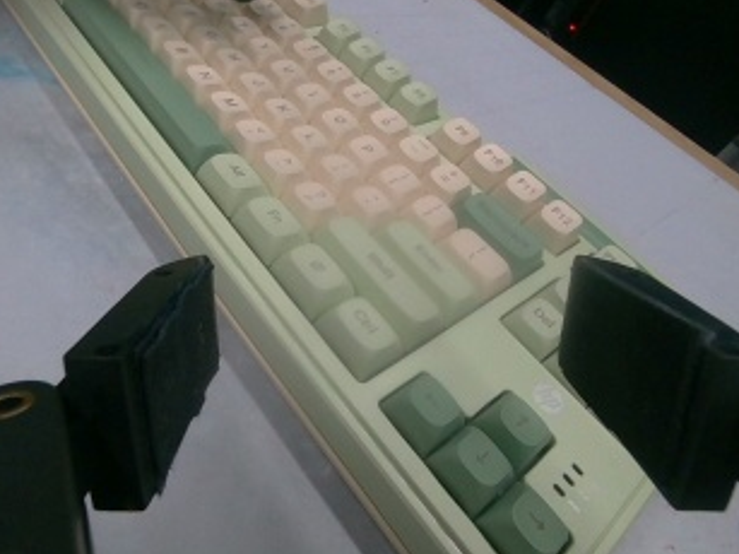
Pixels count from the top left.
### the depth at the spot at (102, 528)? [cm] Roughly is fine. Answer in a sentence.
The camera is separated from the spot at (102, 528) by 12 cm.

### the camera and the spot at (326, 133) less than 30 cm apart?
yep

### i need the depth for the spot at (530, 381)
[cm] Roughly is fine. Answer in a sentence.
In camera coordinates, the spot at (530, 381) has a depth of 17 cm.

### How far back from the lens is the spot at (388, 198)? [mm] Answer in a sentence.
Seen from the camera, the spot at (388, 198) lies at a depth of 198 mm.

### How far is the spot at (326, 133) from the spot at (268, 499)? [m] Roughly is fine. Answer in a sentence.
The spot at (326, 133) and the spot at (268, 499) sit about 0.14 m from each other.

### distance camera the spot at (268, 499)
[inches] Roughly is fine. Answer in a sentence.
The estimated depth of the spot at (268, 499) from the camera is 5 in.

